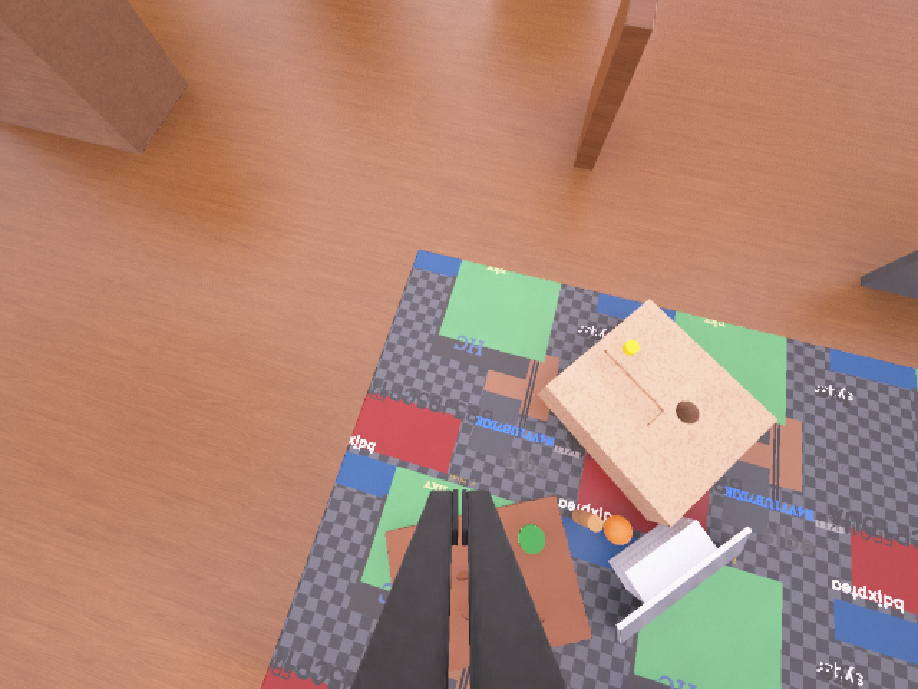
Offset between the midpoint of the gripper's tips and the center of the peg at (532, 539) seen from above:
11.0 cm
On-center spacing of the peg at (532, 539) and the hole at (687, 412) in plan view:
23.5 cm
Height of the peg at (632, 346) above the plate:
1.1 cm
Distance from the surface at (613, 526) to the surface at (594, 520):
4.8 cm
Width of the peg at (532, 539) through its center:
3.1 cm
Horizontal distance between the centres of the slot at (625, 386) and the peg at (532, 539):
21.0 cm
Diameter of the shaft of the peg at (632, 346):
1.7 cm
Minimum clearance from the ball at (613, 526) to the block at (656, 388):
2.3 cm
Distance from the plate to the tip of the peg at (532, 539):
0.7 cm
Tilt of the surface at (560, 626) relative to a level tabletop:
0 deg
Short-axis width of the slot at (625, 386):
3.0 cm
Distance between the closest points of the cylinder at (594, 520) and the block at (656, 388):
5.4 cm
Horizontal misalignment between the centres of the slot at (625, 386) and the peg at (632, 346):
4.9 cm
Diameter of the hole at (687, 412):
2.8 cm
